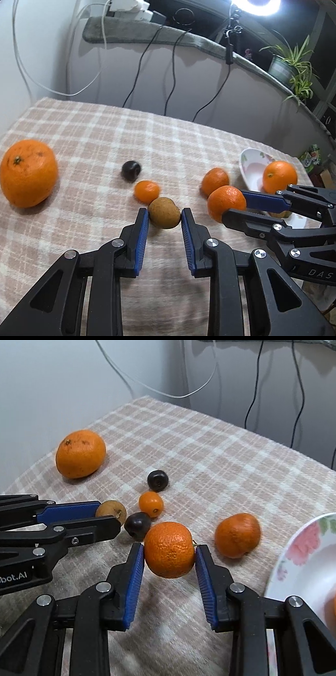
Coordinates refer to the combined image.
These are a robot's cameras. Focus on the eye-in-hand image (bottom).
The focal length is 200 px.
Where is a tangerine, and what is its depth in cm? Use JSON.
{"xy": [169, 549], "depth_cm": 11.3}
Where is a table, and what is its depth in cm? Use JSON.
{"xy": [231, 450], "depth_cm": 25.0}
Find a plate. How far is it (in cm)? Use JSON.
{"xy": [315, 534], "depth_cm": 13.1}
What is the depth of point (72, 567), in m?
0.173
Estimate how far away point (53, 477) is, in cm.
27.0
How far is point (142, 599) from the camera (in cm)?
14.8
